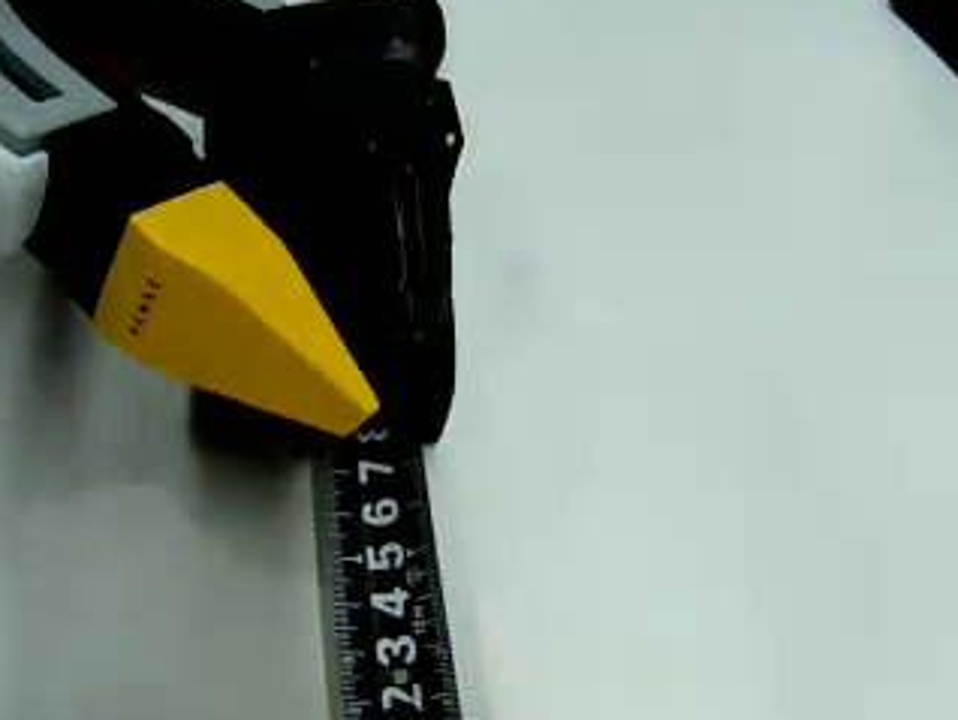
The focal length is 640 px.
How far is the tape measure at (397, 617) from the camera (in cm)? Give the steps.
Physical size: about 2.2 cm
Opposite edges: (327, 628), (443, 610)
Size in the image = sqrt((443 - 327)^2 + (628 - 610)^2) = 117 px
Depth = focal length * physical size / size in the image = 640 * 2.2 / 117 = 12.0 cm
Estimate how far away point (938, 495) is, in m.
0.135
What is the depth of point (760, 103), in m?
0.204
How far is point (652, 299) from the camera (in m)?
0.165
